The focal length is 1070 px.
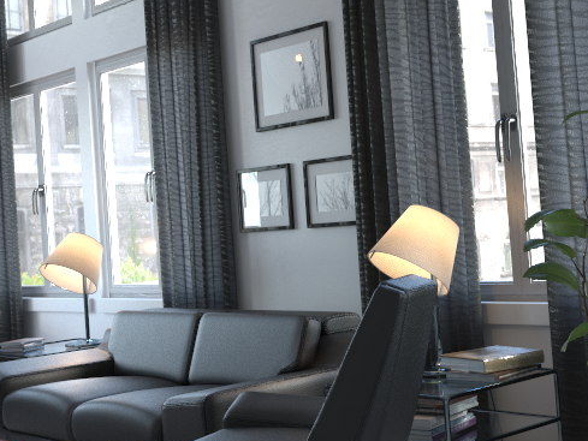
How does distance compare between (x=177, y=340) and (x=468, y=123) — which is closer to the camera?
(x=468, y=123)

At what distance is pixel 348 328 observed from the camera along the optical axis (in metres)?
4.32

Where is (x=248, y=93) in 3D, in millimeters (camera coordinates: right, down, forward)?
(-234, -658, 5507)

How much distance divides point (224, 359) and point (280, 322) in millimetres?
367

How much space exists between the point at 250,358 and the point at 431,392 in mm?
1113

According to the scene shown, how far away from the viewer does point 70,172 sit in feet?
23.4

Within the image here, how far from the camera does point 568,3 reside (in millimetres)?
3811

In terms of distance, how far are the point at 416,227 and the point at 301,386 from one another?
71 cm

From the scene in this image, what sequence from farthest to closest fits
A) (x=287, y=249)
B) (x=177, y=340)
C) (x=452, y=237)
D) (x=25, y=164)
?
(x=25, y=164) → (x=287, y=249) → (x=177, y=340) → (x=452, y=237)

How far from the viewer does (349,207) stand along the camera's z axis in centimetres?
494

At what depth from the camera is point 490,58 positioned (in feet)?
14.2

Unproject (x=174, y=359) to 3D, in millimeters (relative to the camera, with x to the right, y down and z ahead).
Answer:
(-522, 615, 4800)

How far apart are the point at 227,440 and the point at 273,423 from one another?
0.25 meters

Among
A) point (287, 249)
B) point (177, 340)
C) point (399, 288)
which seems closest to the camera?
point (399, 288)

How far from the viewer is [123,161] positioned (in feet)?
21.7

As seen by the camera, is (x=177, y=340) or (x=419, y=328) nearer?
(x=419, y=328)

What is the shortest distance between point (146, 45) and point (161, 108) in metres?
0.54

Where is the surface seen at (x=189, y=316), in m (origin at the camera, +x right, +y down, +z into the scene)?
(-0.46, 0.43, 4.81)

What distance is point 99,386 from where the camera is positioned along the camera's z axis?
15.1 feet

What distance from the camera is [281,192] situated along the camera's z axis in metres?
5.31

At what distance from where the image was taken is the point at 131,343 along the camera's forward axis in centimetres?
512

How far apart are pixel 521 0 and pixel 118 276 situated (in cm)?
343

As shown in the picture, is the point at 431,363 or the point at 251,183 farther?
the point at 251,183
